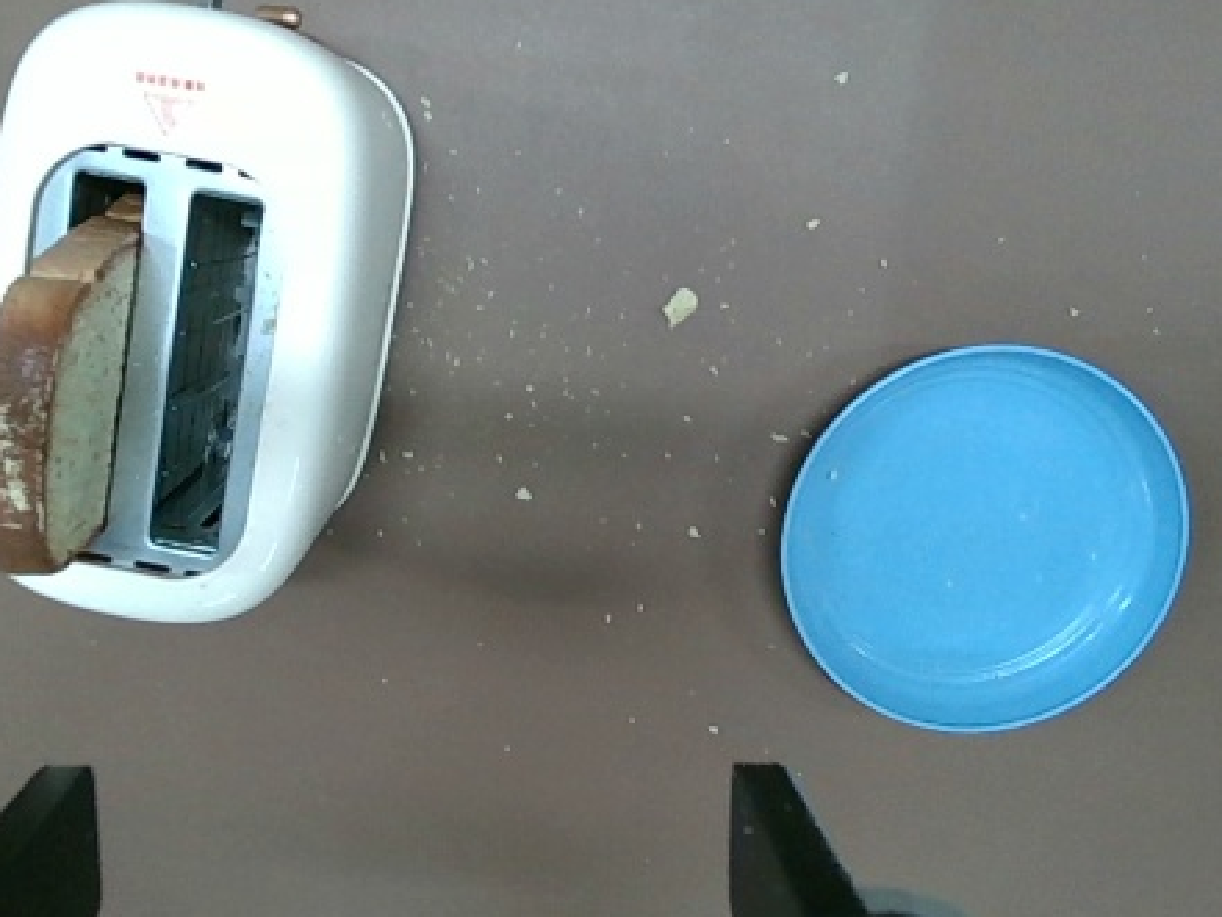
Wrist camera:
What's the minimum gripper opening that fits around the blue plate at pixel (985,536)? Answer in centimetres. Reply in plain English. Maybe 19.8 cm.
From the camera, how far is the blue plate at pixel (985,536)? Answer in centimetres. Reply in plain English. Estimated at 53.9 cm.
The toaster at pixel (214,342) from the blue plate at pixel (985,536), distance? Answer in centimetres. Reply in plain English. I get 38.8 cm.
